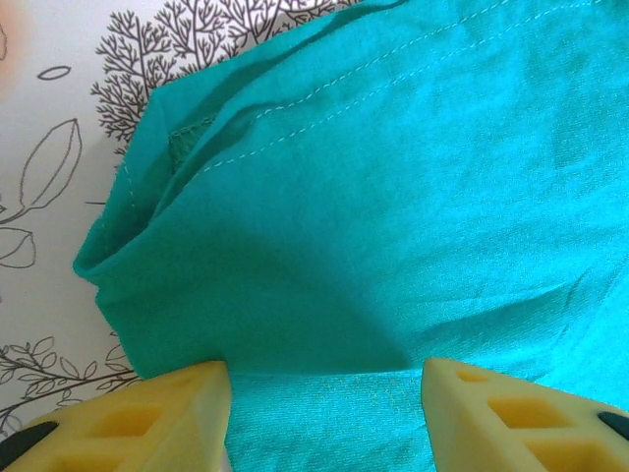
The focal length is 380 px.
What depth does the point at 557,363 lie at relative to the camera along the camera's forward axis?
0.403ft

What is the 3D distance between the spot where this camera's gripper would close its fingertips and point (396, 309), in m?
0.025

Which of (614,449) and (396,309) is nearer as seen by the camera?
(614,449)

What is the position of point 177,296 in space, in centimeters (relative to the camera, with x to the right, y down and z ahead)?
(-3.1, 1.3, 8.3)

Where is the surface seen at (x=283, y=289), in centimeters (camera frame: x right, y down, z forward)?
(-0.8, 1.2, 9.0)

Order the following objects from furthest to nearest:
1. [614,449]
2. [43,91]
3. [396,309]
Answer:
[396,309] > [43,91] > [614,449]

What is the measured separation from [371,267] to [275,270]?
0.081 feet

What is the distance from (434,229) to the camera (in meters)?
0.102

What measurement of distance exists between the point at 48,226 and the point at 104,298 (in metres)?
0.019

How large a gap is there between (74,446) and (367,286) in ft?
0.218

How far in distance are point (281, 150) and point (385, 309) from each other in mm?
48

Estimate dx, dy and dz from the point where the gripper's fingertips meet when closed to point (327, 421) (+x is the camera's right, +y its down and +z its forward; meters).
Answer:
(0.001, 0.015, 0.007)

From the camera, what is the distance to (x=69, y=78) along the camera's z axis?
0.077 m

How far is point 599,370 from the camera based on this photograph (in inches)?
5.13

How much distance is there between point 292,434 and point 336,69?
3.60 inches

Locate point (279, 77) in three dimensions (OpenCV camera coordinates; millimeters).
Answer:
(-9, -35, 85)

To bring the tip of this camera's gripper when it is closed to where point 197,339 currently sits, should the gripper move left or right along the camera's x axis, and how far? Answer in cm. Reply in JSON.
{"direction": "left", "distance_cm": 2.9}

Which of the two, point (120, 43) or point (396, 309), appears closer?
point (120, 43)

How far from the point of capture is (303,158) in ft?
0.288

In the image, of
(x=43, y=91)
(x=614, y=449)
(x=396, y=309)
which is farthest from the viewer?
(x=396, y=309)

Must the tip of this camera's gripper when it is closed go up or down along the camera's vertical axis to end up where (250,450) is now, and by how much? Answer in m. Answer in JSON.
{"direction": "down", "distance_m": 0.021}

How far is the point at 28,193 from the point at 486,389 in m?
0.100

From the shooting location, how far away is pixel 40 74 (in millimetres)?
76

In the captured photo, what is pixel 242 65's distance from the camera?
0.083 m

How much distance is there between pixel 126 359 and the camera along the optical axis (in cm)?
8.8

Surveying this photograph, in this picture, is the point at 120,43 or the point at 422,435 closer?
the point at 120,43

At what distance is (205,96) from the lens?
0.081 meters
